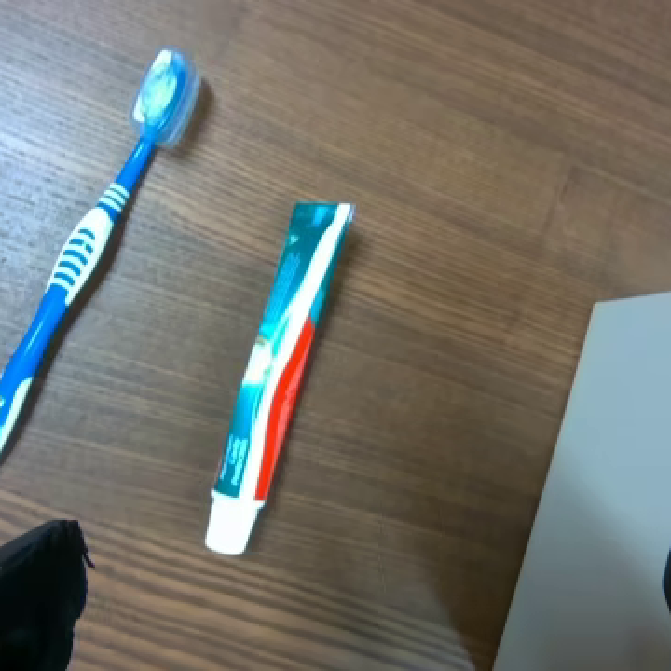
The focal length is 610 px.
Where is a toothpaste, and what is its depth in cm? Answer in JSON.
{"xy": [269, 392], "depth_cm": 23.3}
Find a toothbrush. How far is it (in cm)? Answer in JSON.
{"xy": [168, 90], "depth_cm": 22.7}
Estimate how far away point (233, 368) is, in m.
0.251
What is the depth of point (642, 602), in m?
0.195
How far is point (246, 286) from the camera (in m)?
0.253
